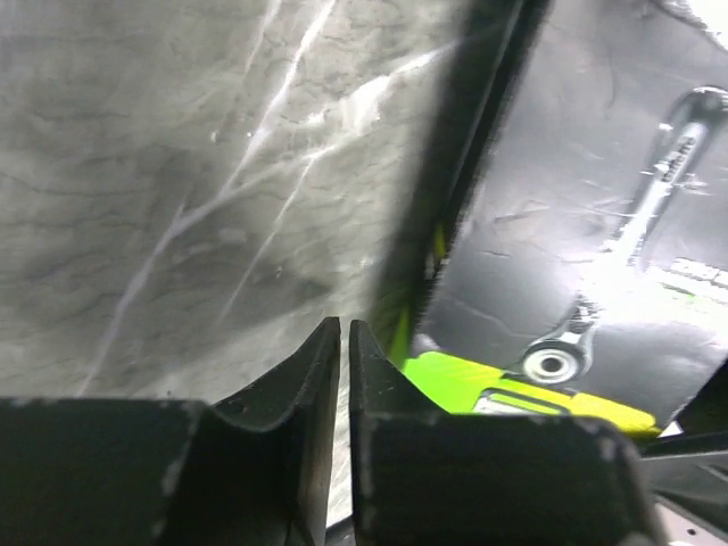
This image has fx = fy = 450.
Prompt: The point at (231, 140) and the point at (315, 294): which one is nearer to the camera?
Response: The point at (231, 140).

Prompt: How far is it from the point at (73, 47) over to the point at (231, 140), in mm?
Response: 37 mm.

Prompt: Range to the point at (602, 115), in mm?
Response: 125 mm.

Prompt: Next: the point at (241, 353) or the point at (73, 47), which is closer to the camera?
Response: The point at (73, 47).

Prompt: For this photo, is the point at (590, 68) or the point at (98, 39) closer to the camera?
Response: The point at (98, 39).

